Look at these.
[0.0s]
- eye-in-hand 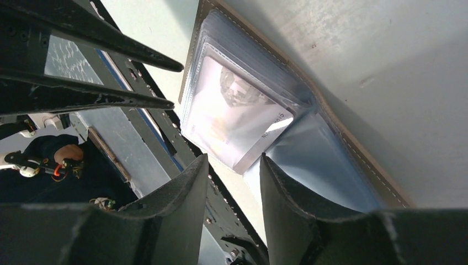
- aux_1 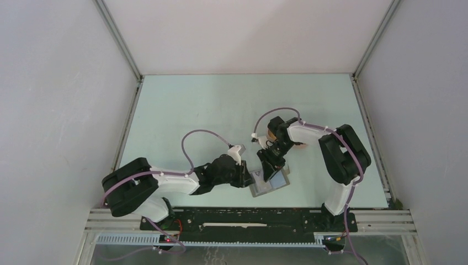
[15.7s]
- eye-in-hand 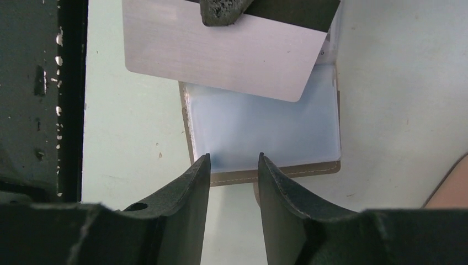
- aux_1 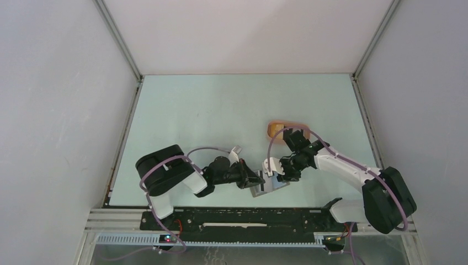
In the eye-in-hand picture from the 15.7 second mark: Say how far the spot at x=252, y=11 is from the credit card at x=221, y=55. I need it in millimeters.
22 mm
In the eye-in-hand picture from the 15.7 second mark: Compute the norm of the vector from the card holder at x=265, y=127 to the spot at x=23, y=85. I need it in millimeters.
160 mm
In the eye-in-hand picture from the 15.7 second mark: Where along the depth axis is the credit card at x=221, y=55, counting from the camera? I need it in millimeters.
106 mm
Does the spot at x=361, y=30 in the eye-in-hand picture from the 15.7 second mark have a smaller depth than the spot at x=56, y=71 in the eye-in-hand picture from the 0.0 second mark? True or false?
true
